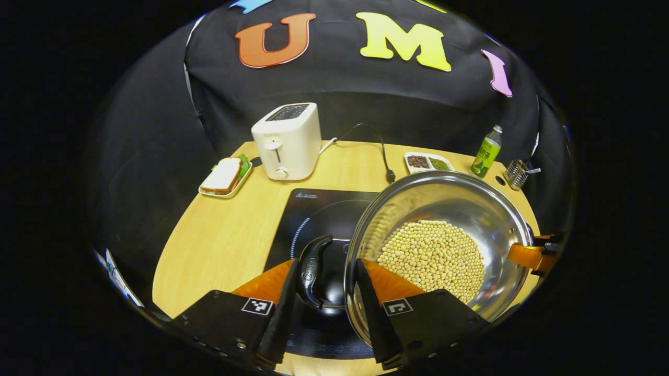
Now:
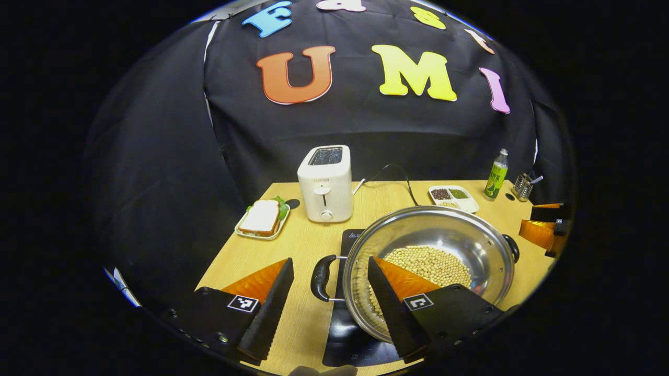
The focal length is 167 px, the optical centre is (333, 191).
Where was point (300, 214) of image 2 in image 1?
[262, 172]
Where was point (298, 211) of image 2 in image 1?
[260, 169]
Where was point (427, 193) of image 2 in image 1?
[402, 158]
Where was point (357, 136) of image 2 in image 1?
[332, 95]
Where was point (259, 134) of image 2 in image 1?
[234, 97]
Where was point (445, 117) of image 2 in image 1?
[434, 85]
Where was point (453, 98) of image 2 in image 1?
[447, 68]
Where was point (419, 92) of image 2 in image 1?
[406, 57]
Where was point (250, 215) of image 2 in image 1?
[212, 174]
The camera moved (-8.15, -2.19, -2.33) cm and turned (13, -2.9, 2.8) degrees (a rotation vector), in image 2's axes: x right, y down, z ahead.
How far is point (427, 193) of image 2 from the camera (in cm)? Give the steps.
Same point in image 1: (402, 158)
Lens distortion: too large to triangulate
Estimated depth ≈ 48.8 cm
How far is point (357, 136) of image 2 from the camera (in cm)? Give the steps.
Same point in image 1: (332, 95)
Lens distortion: too large to triangulate
Estimated depth ≈ 58.0 cm
